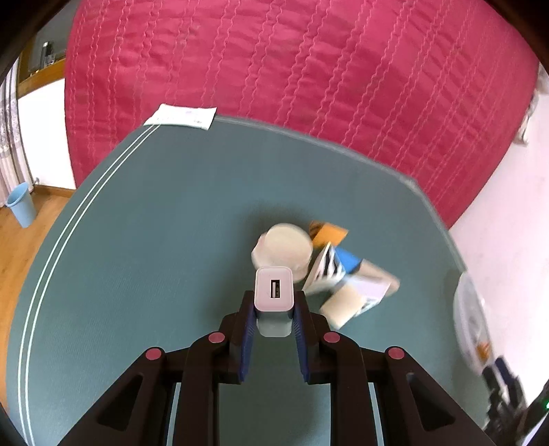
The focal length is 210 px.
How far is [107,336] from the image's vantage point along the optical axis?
11.8cm

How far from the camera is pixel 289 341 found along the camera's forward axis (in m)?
0.166

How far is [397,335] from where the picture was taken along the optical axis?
0.195 meters

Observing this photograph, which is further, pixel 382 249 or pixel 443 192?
pixel 443 192

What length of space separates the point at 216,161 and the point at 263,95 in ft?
0.897

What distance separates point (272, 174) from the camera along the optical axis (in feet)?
1.104

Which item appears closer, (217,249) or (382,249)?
(217,249)

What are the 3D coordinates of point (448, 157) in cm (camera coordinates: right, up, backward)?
(63.2, 26.0, -56.7)

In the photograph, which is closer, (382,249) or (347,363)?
(347,363)

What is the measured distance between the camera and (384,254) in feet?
0.937

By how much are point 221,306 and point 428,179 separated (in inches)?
32.00

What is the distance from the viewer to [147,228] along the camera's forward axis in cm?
20.4

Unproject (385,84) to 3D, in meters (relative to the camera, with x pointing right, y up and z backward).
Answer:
(0.295, 0.383, -0.431)

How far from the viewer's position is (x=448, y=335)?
8.29 inches

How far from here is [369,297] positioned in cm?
18.5

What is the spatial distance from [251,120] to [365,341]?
504mm

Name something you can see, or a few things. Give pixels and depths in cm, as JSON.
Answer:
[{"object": "white USB charger block", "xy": [273, 292], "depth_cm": 10.2}, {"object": "green bench", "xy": [137, 258], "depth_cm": 17.8}]

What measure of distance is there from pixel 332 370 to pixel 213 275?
0.508ft
